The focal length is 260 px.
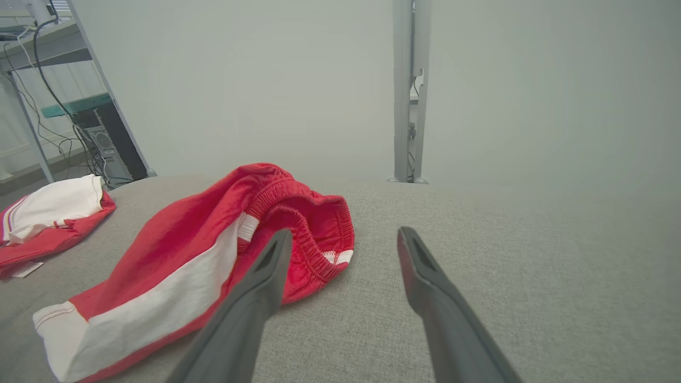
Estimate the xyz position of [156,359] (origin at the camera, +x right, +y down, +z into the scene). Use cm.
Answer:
(-13.9, 11.1, 19.1)

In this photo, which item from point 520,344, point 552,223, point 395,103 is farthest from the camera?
point 395,103

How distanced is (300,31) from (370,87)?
205mm

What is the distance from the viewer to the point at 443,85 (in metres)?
0.570

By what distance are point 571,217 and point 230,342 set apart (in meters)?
0.370

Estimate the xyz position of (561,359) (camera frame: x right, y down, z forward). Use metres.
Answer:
(0.142, 0.095, 0.164)

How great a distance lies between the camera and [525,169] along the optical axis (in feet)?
1.974

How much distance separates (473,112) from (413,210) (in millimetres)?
386

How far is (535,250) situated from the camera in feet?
0.821

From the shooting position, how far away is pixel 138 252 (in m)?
0.182

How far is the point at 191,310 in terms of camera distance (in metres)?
0.180

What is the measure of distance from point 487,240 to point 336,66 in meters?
0.534

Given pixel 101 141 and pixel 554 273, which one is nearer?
pixel 554 273

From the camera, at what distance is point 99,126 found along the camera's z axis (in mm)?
1413

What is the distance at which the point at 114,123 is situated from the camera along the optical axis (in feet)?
4.944

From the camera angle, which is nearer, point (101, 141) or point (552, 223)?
point (552, 223)

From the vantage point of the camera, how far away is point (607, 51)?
1.465 ft

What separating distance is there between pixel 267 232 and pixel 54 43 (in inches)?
54.88

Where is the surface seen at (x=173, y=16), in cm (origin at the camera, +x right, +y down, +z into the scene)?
(-44.7, -51.8, 67.2)

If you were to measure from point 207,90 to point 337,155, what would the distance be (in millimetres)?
428

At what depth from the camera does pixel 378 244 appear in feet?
0.896

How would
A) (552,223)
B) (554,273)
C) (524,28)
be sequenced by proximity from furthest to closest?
(524,28) → (552,223) → (554,273)

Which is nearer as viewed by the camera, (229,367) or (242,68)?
(229,367)
